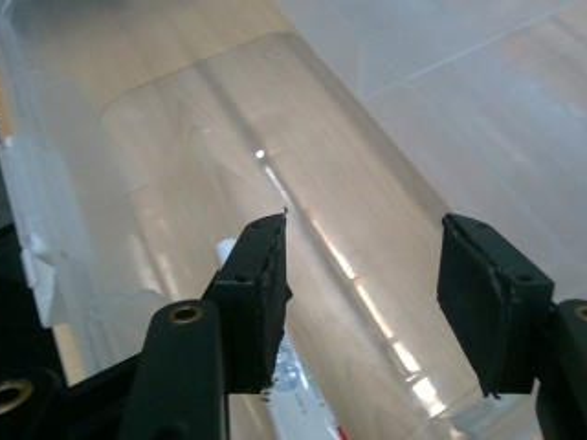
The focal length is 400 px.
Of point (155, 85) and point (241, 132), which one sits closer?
point (241, 132)

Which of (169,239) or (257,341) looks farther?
(169,239)

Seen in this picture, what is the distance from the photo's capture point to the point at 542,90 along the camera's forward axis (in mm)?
284

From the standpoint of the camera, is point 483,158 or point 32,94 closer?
point 483,158

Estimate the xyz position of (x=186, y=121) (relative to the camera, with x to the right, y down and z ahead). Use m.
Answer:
(-0.077, -0.072, 0.300)

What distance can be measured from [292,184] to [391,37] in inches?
6.39

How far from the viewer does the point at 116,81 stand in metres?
0.33

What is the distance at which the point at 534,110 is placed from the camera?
27.7 cm

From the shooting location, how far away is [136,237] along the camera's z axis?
25.8cm

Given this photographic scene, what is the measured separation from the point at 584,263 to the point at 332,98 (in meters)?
0.20

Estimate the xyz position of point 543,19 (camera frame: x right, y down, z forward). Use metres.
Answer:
(0.214, -0.173, 0.320)

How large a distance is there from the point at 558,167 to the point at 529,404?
155mm

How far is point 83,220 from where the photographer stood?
0.27 metres

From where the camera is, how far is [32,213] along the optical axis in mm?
153

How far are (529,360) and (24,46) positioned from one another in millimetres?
427

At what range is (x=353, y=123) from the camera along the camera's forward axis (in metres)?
0.29

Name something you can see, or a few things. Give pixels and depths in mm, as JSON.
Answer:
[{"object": "white tube", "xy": [298, 385], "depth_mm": 197}]

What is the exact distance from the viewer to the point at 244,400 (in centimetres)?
20.8
